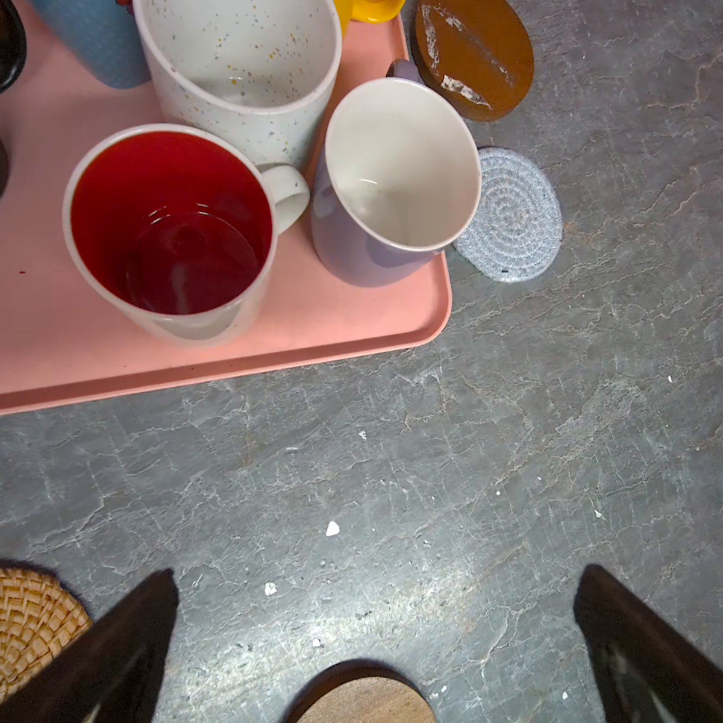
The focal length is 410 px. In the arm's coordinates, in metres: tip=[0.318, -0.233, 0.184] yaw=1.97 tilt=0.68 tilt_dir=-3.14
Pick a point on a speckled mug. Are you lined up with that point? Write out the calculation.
Speckled mug: pixel (242, 58)
Where the gripper would land if lowered straight down: (289, 488)
Gap right in the image ~ -0.039 m
Gap up in the image ~ 0.247 m
Image right, in the arm's axes = (cos(yaw), sin(yaw)) = (cos(1.97), sin(1.97)) = (-0.389, 0.921)
Image up, in the arm's axes = (-sin(yaw), cos(yaw)) = (-0.921, -0.389)
Move = gap right * image right + gap up * image up = -0.039 * (-0.389, 0.921) + 0.247 * (-0.921, -0.389) = (-0.212, -0.132) m
Target = tip + move = (0.318, -0.233) + (-0.212, -0.132) = (0.106, -0.365) m
Length of the move = sqrt((-0.212)**2 + (-0.132)**2) = 0.250 m
Lined up (within 0.02 m)? 0.250 >= 0.02, so no
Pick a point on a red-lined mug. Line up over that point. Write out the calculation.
Red-lined mug: pixel (178, 217)
Where the gripper would land if lowered straight down: (289, 488)
Gap right in the image ~ -0.073 m
Gap up in the image ~ 0.152 m
Image right, in the arm's axes = (cos(yaw), sin(yaw)) = (cos(1.97), sin(1.97)) = (-0.389, 0.921)
Image up, in the arm's axes = (-sin(yaw), cos(yaw)) = (-0.921, -0.389)
Move = gap right * image right + gap up * image up = -0.073 * (-0.389, 0.921) + 0.152 * (-0.921, -0.389) = (-0.112, -0.126) m
Target = tip + move = (0.318, -0.233) + (-0.112, -0.126) = (0.206, -0.359) m
Length of the move = sqrt((-0.112)**2 + (-0.126)**2) = 0.169 m
Lined up to begin with (within 0.02 m)? 0.169 >= 0.02, so no
